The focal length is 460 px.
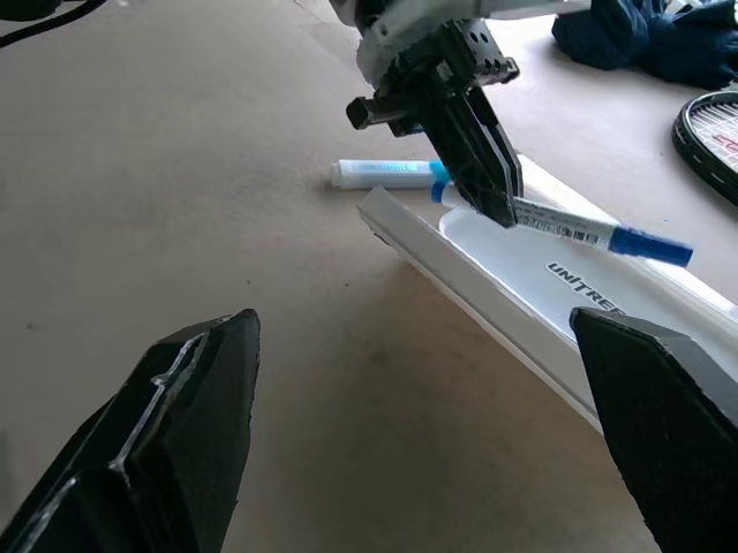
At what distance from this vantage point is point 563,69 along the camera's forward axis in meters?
0.538

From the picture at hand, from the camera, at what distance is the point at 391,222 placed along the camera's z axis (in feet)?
0.766

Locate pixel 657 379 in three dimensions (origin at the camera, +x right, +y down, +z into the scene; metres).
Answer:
(0.047, 0.016, 0.071)

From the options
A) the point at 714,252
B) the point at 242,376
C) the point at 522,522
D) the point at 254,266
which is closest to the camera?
the point at 242,376

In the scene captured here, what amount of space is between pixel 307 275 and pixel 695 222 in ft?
1.034

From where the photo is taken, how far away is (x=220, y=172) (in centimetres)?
33.6

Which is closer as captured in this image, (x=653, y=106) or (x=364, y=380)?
(x=364, y=380)

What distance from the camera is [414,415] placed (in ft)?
0.712

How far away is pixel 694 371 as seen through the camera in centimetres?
6.6

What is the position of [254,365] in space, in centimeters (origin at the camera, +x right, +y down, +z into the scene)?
(-2.3, 1.9, 9.6)

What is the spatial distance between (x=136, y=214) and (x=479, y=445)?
0.250m

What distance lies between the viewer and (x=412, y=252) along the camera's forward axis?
0.228m

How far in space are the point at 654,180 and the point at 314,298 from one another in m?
0.331

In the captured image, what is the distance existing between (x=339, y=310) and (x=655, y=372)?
0.196m

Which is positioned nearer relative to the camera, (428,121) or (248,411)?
(248,411)

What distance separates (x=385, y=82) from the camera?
236 millimetres

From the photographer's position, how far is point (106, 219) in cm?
29.0

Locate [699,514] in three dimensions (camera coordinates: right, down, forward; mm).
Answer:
(47, 33, 63)

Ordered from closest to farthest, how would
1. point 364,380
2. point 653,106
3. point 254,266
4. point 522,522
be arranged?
point 522,522
point 364,380
point 254,266
point 653,106

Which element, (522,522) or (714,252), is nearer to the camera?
(522,522)

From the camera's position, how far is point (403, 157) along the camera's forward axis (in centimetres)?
37.4

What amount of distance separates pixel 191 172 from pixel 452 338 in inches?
8.78

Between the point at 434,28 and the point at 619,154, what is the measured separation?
29.1 cm
